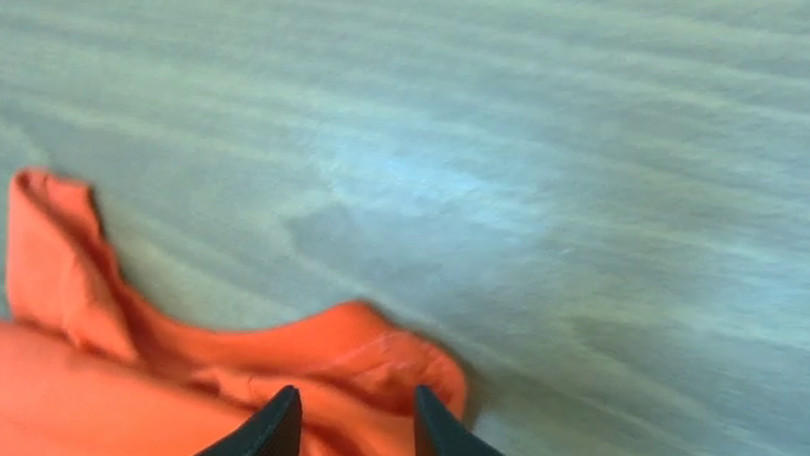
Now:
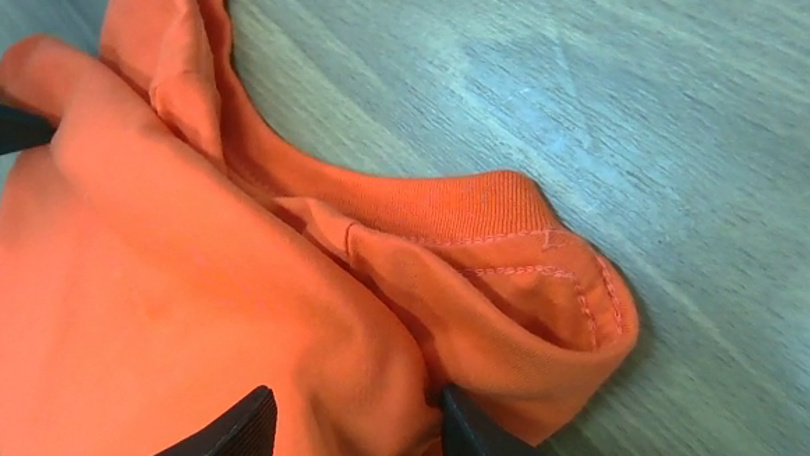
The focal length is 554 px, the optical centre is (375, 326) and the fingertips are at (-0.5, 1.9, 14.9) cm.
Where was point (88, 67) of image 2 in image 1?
[7, 331]
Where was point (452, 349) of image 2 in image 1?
[350, 443]
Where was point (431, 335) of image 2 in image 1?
[333, 437]
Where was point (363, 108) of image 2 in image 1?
[231, 283]
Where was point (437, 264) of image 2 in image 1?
[318, 384]
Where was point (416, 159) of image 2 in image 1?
[282, 309]
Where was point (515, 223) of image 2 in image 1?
[361, 337]
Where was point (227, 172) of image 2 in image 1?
[146, 366]
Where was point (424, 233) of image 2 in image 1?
[303, 362]
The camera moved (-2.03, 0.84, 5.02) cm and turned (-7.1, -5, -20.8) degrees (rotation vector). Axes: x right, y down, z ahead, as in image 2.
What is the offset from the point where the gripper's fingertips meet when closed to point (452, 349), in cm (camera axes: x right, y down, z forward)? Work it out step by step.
In image 1: (350, 443)
Lens distortion: small
With the camera's turn undone = (350, 443) rotated by (7.1, 5, 20.8) degrees = (370, 366)
Parallax in x = 370 - 452 = -82 px
Pixels from centre = 370 - 375 = -5 px
Depth = (focal length * move right - pixels from centre * move ahead) / parallax = (554 * (-2.03) - (-5) * 5.02) / (-82) = (-1124.62 - (-25.1)) / (-82) = -1099.52 / (-82) = 13.4 cm
Right of the camera = (x - centre x) * depth / focal length = (452 - 375) * 13.4 / 554 = 1.9 cm
Down from the camera = (y - centre y) * depth / focal length = (349 - 326) * 13.4 / 554 = 0.6 cm
Offset = (right, down, depth) - fingertips = (1.9, 0.6, 13.4) - (-0.5, 1.9, 14.9) = (2.4, -1.3, -1.5) cm
Would the fingertips close on that exact spot? no
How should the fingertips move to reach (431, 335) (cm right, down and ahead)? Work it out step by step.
In image 1: (333, 437)
Lens distortion: small
With the camera's turn undone = (333, 437) rotated by (7.1, 5, 20.8) degrees = (357, 355)
Parallax in x = 357 - 431 = -74 px
Pixels from centre = 357 - 375 = -18 px
Depth = (focal length * move right - pixels from centre * move ahead) / parallax = (554 * (-2.03) - (-18) * 5.02) / (-74) = (-1124.62 - (-90.36)) / (-74) = -1034.26 / (-74) = 14.0 cm
Right of the camera = (x - centre x) * depth / focal length = (431 - 375) * 14.0 / 554 = 1.4 cm
Down from the camera = (y - centre y) * depth / focal length = (335 - 326) * 14.0 / 554 = 0.2 cm
Offset = (right, down, depth) - fingertips = (1.4, 0.2, 14.0) - (-0.5, 1.9, 14.9) = (1.9, -1.7, -0.9) cm
Would the fingertips close on that exact spot? no
